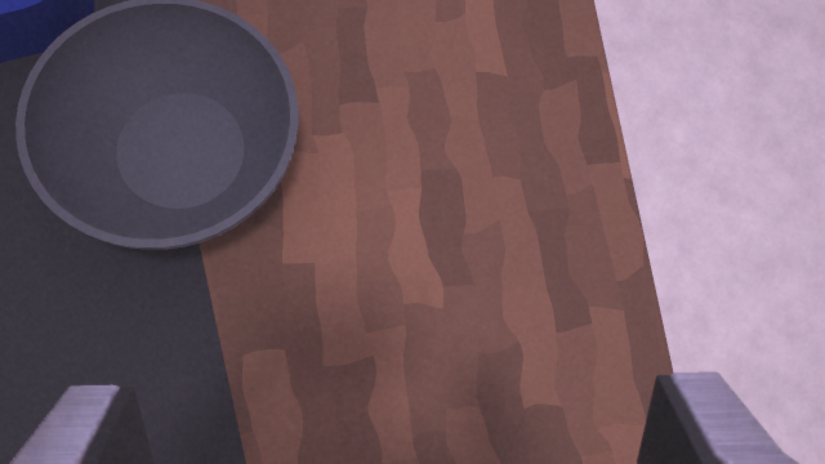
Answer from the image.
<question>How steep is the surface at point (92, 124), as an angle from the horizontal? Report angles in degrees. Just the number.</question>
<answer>45</answer>
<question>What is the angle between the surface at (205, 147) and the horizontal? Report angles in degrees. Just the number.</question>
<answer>0</answer>
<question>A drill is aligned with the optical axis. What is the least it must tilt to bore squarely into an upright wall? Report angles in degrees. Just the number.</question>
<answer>74</answer>
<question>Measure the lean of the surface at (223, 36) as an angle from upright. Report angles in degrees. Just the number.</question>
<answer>24</answer>
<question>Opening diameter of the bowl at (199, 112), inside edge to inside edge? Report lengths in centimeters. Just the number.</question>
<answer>10</answer>
